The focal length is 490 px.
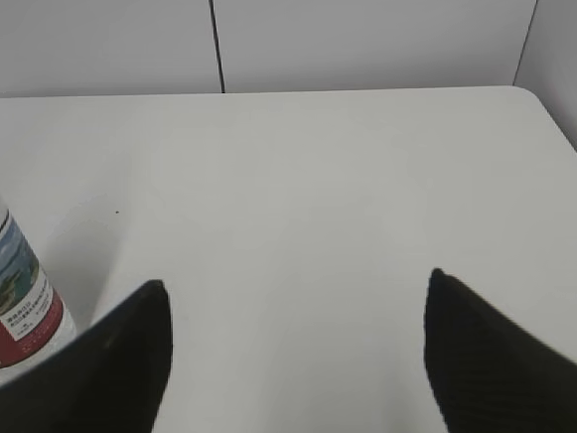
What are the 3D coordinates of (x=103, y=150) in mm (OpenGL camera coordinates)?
(-200, 72, -535)

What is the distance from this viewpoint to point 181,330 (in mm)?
363

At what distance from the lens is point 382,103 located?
58.3cm

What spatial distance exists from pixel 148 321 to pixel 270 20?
1.792ft

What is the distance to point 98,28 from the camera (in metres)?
0.588

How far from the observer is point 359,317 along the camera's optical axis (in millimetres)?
364

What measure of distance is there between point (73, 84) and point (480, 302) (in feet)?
2.138

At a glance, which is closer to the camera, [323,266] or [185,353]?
[185,353]

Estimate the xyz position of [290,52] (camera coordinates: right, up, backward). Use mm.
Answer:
(3, 208, -613)

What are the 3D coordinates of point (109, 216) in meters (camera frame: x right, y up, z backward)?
(-0.165, 0.001, -0.458)

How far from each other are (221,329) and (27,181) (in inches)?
11.07

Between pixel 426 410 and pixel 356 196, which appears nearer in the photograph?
pixel 426 410

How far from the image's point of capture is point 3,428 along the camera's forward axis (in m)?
0.066

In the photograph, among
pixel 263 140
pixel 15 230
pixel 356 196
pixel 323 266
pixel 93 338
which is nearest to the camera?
pixel 93 338

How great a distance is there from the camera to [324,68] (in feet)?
2.066

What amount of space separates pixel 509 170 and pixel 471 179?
43mm

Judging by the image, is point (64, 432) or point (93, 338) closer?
point (64, 432)

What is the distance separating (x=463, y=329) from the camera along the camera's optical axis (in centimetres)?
9.5

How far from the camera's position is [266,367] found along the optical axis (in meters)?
0.338

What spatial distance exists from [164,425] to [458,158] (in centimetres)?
36.8

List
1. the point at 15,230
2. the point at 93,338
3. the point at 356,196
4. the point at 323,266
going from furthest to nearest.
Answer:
1. the point at 356,196
2. the point at 323,266
3. the point at 15,230
4. the point at 93,338

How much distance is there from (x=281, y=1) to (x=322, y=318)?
0.389m

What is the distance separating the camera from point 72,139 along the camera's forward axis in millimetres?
552
